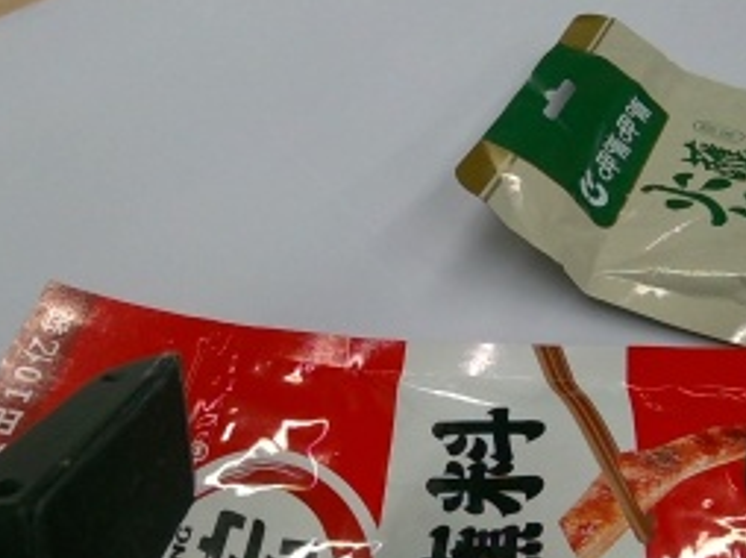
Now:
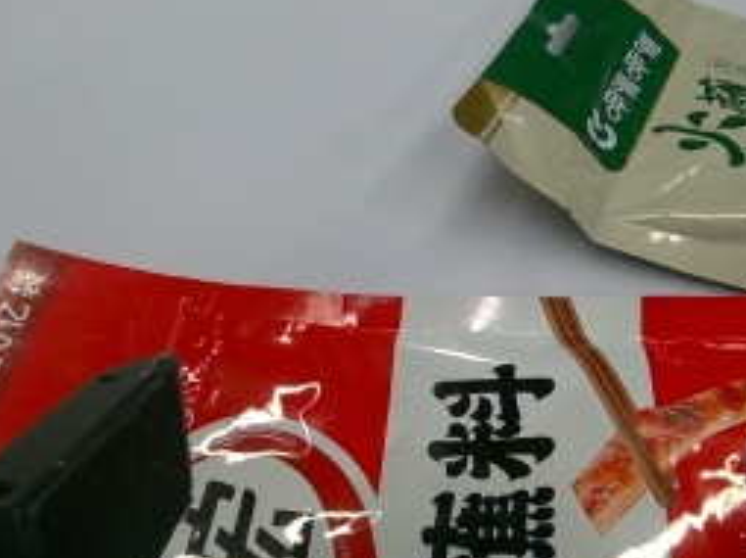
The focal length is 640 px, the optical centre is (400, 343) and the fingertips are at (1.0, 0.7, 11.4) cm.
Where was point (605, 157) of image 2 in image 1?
[596, 214]
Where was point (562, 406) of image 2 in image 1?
[551, 447]
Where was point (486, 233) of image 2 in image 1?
[485, 283]
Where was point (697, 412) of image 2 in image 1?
[676, 456]
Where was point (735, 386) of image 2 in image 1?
[711, 432]
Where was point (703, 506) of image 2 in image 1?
[679, 544]
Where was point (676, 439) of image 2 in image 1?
[656, 480]
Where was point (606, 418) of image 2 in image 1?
[592, 459]
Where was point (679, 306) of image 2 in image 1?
[663, 356]
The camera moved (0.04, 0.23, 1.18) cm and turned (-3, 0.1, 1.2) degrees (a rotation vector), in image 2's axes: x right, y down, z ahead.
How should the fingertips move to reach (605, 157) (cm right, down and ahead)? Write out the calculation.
In image 1: (596, 214)
Lens distortion: small
Without the rotation = (596, 214) rotated by (3, -0.1, -1.2) degrees = (594, 175)
Parallax in y = 175 − 157 = 18 px
Pixels from centre = 175 − 343 = -168 px
Depth = (focal length × move down − pixels from centre × move ahead) ÷ parallax = (640 × 0.23 − (-168) × 1.18) ÷ 18 = (147.2 − (-198.24)) ÷ 18 = 345.44 ÷ 18 = 19.2 cm
Right of the camera = (x − centre x) × depth ÷ focal length = (605 − 400) × 19.2 ÷ 640 = 6.2 cm
Down from the camera = (y − centre y) × depth ÷ focal length = (157 − 343) × 19.2 ÷ 640 = -5.6 cm
From the fingertips = (right, down, depth) − fingertips = (6.2, -5.6, 19.2) − (1.0, 0.7, 11.4) = (5.2, -6.3, 7.8) cm
Between the fingers? no
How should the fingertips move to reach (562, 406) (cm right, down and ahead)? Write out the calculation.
In image 1: (551, 447)
Lens distortion: small
Without the rotation = (551, 447) rotated by (3, -0.1, -1.2) degrees = (551, 410)
Parallax in x = 551 − 562 = -11 px
Pixels from centre = 551 − 400 = 151 px
Depth = (focal length × move right − pixels from centre × move ahead) ÷ parallax = (640 × 0.04 − 151 × 1.18) ÷ (-11) = (25.6 − 178.18) ÷ (-11) = -152.58 ÷ (-11) = 13.9 cm
Right of the camera = (x − centre x) × depth ÷ focal length = (562 − 400) × 13.9 ÷ 640 = 3.5 cm
Down from the camera = (y − centre y) × depth ÷ focal length = (406 − 343) × 13.9 ÷ 640 = 1.4 cm
From the fingertips = (right, down, depth) − fingertips = (3.5, 1.4, 13.9) − (1.0, 0.7, 11.4) = (2.5, 0.7, 2.5) cm
Between the fingers? no
